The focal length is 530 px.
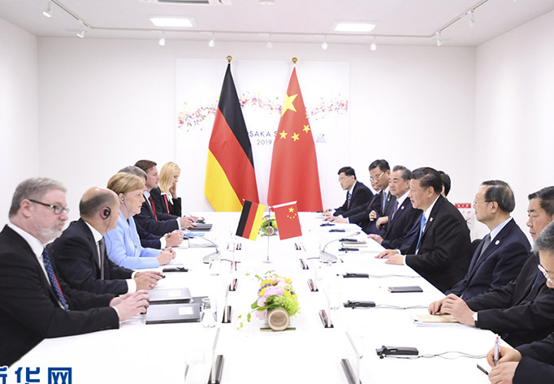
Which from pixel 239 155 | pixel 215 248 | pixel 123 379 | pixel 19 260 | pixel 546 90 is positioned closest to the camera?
pixel 123 379

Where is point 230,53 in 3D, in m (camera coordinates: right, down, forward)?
(-0.73, -2.17, 8.39)

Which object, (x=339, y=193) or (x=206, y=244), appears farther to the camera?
(x=339, y=193)

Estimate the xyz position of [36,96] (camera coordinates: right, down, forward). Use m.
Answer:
(-3.70, -1.47, 8.27)

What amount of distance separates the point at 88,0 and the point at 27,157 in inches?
117

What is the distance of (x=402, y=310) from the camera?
2.68 m

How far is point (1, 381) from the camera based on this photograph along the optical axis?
179cm

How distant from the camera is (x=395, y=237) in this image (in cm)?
540

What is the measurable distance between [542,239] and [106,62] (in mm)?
7675

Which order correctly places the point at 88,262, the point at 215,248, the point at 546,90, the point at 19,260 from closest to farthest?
the point at 19,260 → the point at 88,262 → the point at 215,248 → the point at 546,90

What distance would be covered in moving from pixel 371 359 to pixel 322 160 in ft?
22.0

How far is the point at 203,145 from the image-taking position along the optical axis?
850 cm

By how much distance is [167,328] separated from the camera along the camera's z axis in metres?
2.38

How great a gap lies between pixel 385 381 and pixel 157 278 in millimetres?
1715

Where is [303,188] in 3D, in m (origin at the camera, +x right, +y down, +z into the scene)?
(0.43, -0.05, 8.53)

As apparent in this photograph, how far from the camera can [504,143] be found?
7.68 m

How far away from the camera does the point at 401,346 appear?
84.2 inches

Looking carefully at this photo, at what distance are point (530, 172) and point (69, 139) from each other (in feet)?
22.1

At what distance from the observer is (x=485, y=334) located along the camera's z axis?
90.6 inches

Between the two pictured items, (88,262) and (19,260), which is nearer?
(19,260)

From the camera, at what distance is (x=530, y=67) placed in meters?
6.91

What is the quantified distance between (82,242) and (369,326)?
1.57 meters

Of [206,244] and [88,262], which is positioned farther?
[206,244]
